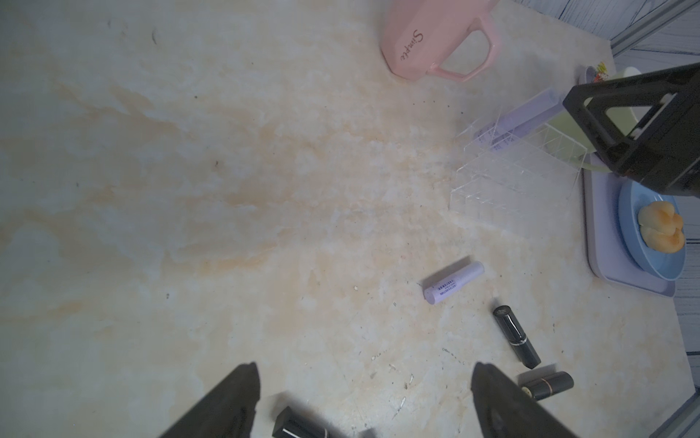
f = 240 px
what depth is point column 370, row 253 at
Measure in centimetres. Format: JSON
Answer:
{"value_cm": 24.5}
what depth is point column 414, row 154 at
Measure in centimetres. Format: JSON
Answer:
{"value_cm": 28.5}
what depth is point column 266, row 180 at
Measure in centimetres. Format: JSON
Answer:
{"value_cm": 21.5}
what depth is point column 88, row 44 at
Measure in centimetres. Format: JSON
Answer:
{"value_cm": 17.9}
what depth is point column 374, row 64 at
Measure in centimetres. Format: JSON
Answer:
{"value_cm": 28.1}
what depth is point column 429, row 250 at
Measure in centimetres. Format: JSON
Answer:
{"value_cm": 27.4}
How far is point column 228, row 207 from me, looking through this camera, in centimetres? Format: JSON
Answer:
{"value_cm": 20.0}
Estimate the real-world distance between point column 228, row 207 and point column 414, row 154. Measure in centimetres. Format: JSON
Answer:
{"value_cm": 20.2}
